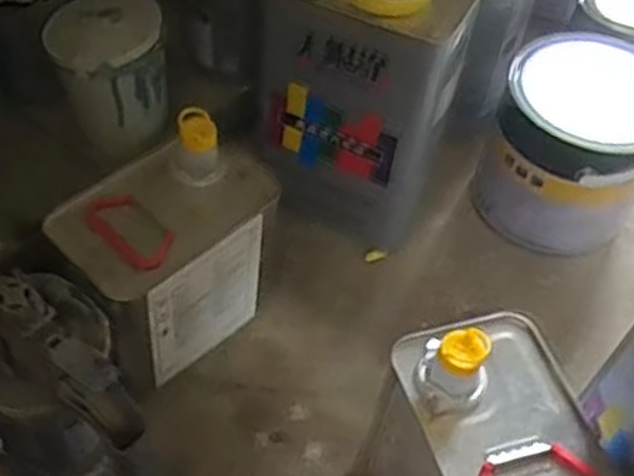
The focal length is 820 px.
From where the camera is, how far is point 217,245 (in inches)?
25.24

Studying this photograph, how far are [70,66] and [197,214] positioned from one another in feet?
0.635

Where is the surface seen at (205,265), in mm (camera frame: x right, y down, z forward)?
(-89, 22, 642)

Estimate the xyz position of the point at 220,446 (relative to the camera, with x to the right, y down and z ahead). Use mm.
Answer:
(-83, 178, 686)

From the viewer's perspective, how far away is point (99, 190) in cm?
65.7

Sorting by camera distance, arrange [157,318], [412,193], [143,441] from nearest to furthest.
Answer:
[143,441], [157,318], [412,193]

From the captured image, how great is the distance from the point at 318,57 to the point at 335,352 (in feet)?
0.870

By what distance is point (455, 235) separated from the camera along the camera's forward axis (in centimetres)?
85.8

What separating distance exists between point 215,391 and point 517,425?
0.273 metres

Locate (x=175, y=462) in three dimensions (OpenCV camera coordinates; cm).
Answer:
(-11.8, 18.8, 67.0)

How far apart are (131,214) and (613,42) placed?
513 millimetres

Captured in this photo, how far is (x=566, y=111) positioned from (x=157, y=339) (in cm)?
42.3

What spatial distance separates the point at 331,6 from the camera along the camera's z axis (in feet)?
2.206

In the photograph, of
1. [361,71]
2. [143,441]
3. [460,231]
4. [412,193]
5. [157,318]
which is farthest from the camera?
[460,231]

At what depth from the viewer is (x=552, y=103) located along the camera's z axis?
77.5 cm

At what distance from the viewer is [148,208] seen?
2.154ft

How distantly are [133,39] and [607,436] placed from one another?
519 millimetres

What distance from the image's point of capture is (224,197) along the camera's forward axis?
66.9 centimetres

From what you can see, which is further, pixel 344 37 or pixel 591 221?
pixel 591 221

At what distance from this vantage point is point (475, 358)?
54.4 centimetres

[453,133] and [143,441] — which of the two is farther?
[453,133]

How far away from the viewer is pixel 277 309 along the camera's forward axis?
2.578 feet
